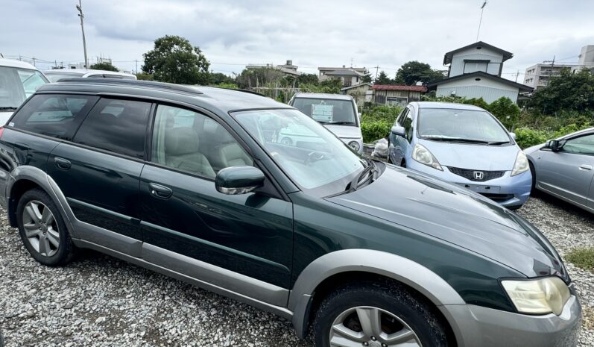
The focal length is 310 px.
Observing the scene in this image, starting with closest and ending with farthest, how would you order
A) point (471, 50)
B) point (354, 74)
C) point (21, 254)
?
point (21, 254)
point (471, 50)
point (354, 74)

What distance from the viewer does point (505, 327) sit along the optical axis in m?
1.41

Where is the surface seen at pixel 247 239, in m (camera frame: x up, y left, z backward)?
(-0.40, 0.30, -1.88)

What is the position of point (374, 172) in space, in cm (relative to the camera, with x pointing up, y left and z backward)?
(1, -60, -246)

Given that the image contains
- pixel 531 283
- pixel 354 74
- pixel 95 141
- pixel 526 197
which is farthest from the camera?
pixel 354 74

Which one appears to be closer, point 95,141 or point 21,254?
point 95,141

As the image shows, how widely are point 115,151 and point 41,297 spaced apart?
1.28 metres

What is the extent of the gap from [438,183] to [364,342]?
54.7 inches

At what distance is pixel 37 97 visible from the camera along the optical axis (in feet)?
9.55

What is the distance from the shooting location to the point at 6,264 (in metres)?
2.85

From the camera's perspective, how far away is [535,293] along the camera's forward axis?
1450 millimetres

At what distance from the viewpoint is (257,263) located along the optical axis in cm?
188

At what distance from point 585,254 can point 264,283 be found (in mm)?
3752

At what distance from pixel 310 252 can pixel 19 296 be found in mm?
2382

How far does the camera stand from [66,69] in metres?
10.7

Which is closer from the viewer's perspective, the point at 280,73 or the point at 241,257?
the point at 241,257

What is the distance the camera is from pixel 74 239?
259 cm

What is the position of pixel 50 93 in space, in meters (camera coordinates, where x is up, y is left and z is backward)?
(0.72, 2.22, -2.84)

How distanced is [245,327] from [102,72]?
28.5ft

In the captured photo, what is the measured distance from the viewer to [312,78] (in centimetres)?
4686

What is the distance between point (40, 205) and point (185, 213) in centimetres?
166

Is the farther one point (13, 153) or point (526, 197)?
point (526, 197)

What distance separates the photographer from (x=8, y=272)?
273 centimetres
